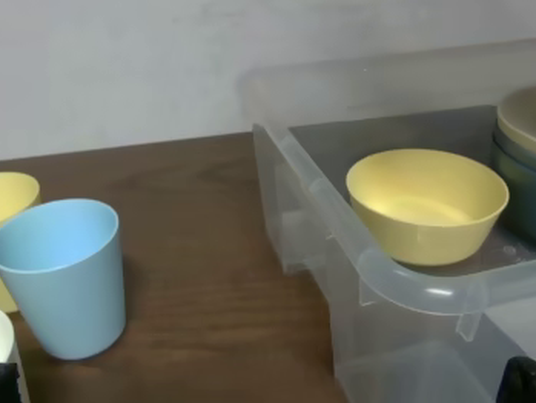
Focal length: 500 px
**Question:** How broad is the blue cup (cm)?
**Answer:** 6.8 cm.

**Question:** what length is the blue cup
I need it in cm.
**Answer:** 10.1 cm.

**Question:** distance camera the blue cup
I need it in cm.
**Answer:** 27.8 cm.

